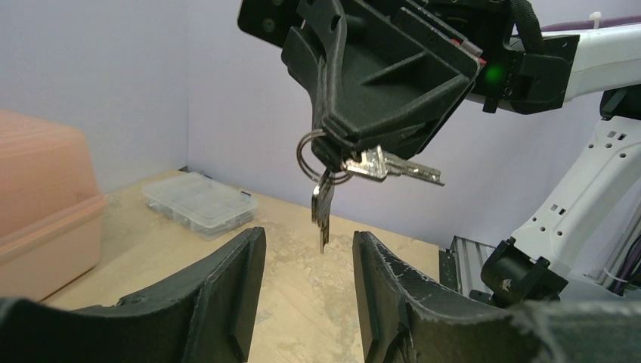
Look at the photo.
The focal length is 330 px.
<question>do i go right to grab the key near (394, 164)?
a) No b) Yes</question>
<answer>b</answer>
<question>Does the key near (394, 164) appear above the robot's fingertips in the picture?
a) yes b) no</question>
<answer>a</answer>
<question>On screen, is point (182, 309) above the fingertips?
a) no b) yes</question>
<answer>a</answer>
